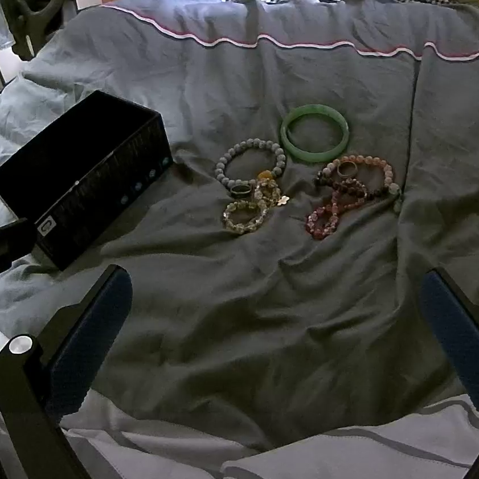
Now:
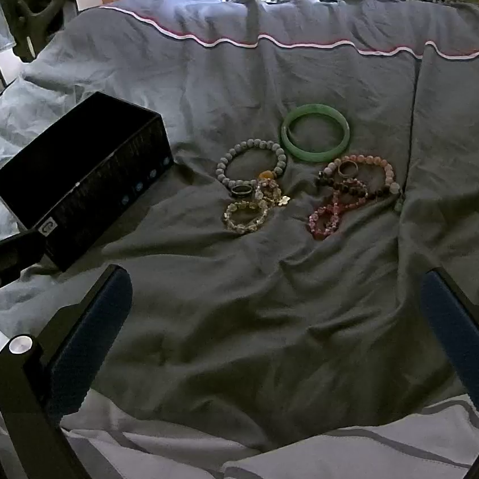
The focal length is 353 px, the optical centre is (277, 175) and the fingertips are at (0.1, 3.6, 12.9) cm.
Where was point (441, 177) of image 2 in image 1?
[439, 178]
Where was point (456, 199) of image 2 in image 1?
[455, 199]
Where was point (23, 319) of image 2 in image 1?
[21, 318]
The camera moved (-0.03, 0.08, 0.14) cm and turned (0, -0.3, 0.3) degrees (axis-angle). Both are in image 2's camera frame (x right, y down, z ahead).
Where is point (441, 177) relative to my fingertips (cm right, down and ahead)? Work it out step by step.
In image 1: (439, 178)
Lens distortion: too large to triangulate
Estimated depth ≈ 30.2 cm
Right of the camera ≈ 15.2 cm
Down from the camera ≈ 0.2 cm
Offset = (right, down, depth) - fingertips = (15.2, 0.2, 30.2) - (0.1, 3.6, 12.9) = (15.1, -3.4, 17.3) cm
Between the fingers? no
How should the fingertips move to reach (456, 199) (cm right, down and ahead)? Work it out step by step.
In image 1: (455, 199)
Lens distortion: too large to triangulate
Estimated depth ≈ 28.3 cm
Right of the camera ≈ 15.8 cm
Down from the camera ≈ 2.1 cm
Offset = (right, down, depth) - fingertips = (15.8, 2.1, 28.3) - (0.1, 3.6, 12.9) = (15.7, -1.5, 15.4) cm
Between the fingers? no
